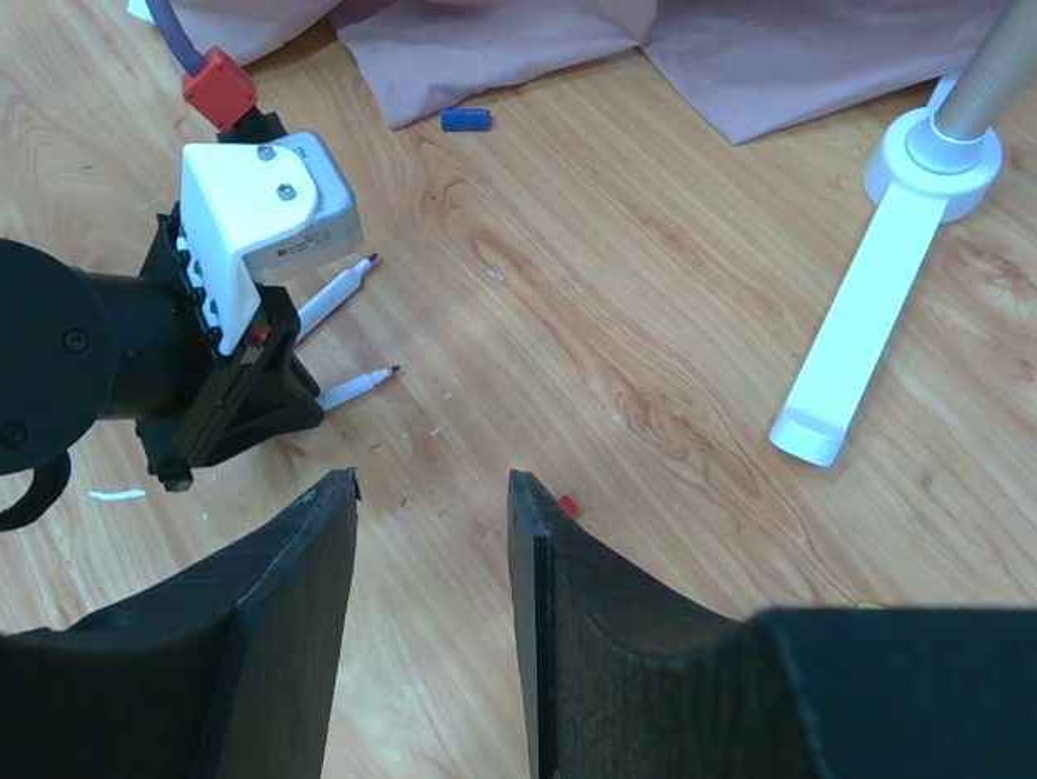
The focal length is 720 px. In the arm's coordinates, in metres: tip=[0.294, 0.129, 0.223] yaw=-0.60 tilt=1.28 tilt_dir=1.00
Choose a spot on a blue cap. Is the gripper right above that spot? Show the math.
Blue cap: pixel (465, 117)
Where the gripper would land: (489, 614)
Error right in the image ≈ -0.008 m
Error up in the image ≈ 0.294 m
Image right, in the arm's axes = (cos(yaw), sin(yaw)) = (cos(-0.60), sin(-0.60)) = (0.825, -0.565)
Image up, in the arm's axes = (-sin(yaw), cos(yaw)) = (0.565, 0.825)
Move = error right × image right + error up × image up = -0.008 × (0.825, -0.565) + 0.294 × (0.565, 0.825) = (0.160, 0.247) m
Target = tip + move = (0.294, 0.129) + (0.160, 0.247) = (0.454, 0.376) m
Distance to move = √(0.160² + 0.247²) = 0.294 m
Lined up (within 0.02 m)? 0.294 ≥ 0.02, so no
